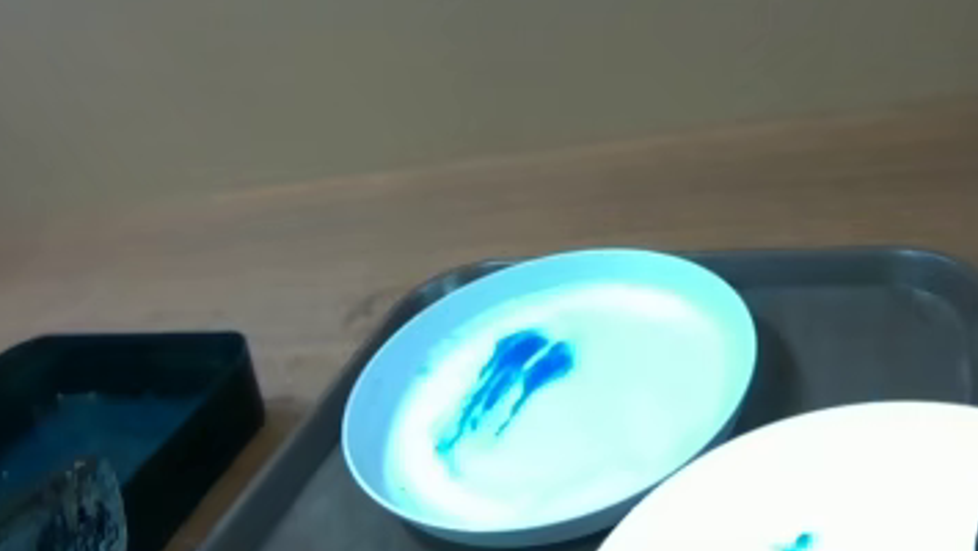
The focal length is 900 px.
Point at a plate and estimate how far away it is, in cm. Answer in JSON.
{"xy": [555, 384], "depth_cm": 40.9}
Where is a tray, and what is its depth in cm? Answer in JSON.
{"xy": [880, 320], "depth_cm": 39.2}
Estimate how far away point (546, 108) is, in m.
0.659
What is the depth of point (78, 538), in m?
0.086
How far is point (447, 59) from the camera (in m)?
0.659
